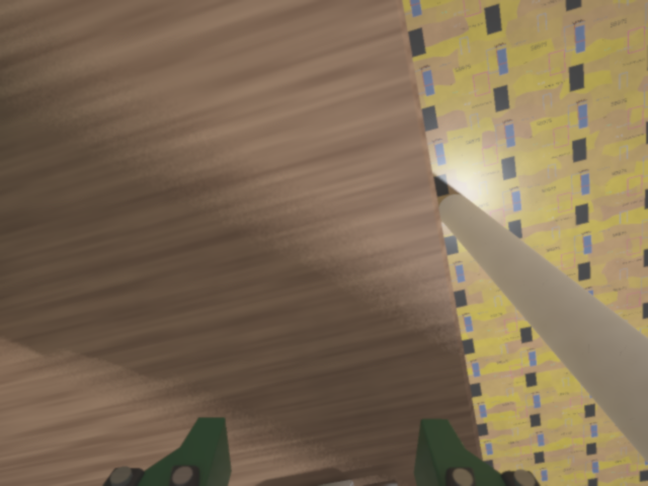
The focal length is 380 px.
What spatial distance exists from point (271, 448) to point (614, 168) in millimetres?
1185

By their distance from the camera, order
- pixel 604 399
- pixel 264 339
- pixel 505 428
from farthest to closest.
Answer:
pixel 505 428, pixel 604 399, pixel 264 339

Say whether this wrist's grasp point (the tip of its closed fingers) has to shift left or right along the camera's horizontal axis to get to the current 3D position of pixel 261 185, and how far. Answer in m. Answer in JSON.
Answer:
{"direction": "left", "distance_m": 0.018}

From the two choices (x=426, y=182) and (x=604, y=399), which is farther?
(x=604, y=399)

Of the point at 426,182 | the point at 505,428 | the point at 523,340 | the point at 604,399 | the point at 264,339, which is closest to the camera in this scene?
the point at 426,182

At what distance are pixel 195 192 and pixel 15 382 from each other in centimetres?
10.6

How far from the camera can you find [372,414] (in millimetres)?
143

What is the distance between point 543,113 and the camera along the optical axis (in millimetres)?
956

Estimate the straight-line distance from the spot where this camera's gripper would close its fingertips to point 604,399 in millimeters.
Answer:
421

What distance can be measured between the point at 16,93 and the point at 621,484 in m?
1.985

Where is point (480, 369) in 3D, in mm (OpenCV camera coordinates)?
(508, 409, 1238)

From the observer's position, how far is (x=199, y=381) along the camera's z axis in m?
0.140

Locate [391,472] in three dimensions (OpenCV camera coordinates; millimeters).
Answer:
(27, 92, 154)

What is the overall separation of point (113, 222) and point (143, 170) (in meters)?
0.020

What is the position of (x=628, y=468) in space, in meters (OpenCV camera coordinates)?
(1.096, 0.811, 1.374)

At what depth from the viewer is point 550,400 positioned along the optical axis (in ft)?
4.185

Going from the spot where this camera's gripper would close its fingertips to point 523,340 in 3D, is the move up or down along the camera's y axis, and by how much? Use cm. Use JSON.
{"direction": "down", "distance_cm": 24.3}

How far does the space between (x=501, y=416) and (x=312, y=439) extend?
1.409 meters

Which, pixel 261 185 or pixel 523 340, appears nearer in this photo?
pixel 261 185

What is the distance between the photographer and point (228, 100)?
0.105 meters

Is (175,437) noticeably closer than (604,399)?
Yes

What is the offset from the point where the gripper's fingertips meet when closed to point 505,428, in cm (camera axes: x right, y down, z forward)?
(63.2, 58.2, 120.7)

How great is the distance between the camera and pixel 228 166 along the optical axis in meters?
0.111

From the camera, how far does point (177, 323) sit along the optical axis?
0.131 meters

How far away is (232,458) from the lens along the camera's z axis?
0.503ft

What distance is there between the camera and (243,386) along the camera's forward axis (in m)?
0.140
